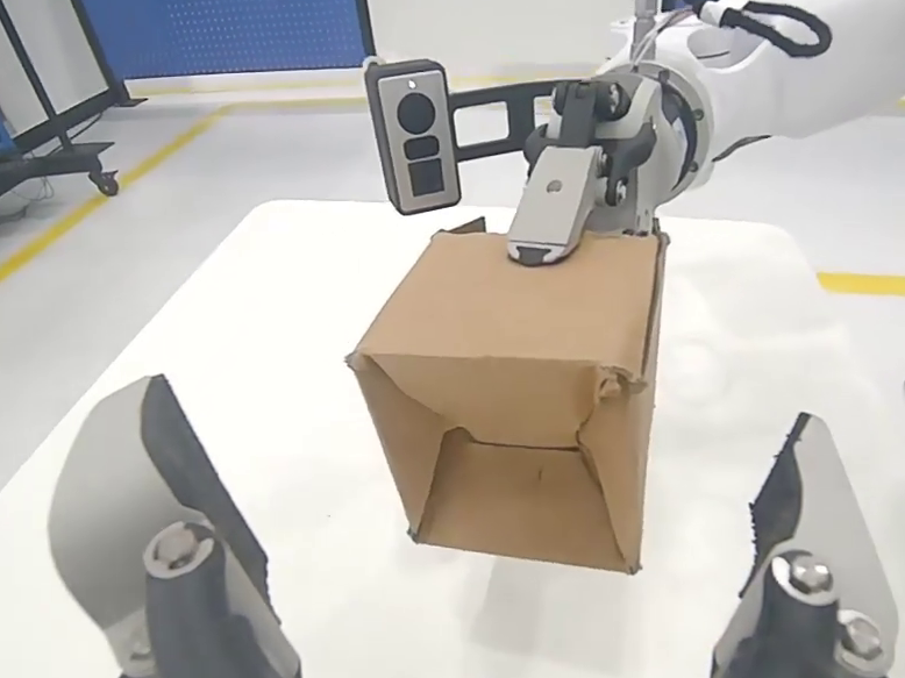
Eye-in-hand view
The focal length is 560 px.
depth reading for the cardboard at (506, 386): 15.3 cm
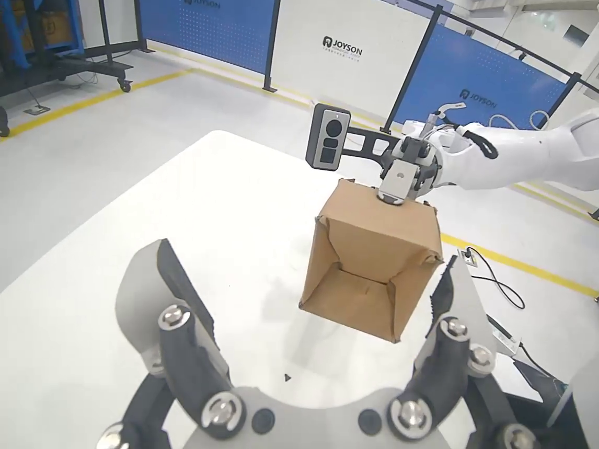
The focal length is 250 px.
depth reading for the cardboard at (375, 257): 16.5 cm
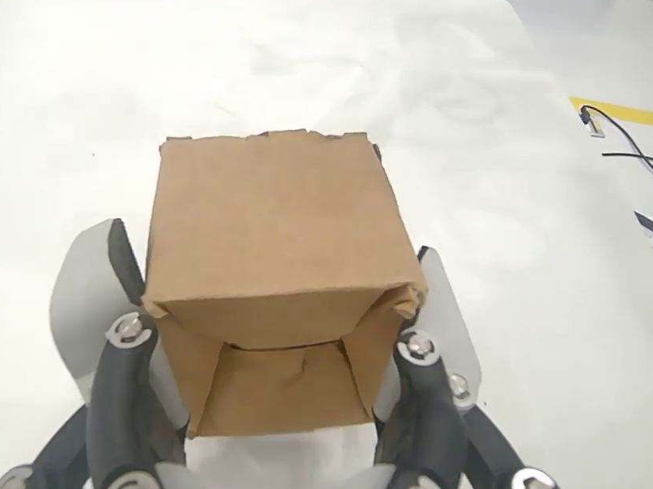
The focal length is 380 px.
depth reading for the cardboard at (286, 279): 10.0 cm
